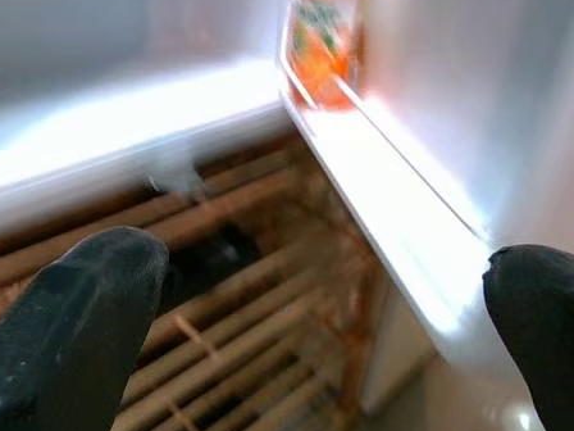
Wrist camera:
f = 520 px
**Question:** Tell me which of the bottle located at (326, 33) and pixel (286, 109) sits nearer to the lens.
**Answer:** bottle located at (326, 33)

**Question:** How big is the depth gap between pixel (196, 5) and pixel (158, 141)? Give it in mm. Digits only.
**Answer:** 172

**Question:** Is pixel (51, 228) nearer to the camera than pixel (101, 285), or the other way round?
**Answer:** pixel (101, 285)

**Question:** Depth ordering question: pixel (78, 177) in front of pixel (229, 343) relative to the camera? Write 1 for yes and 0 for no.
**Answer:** 1

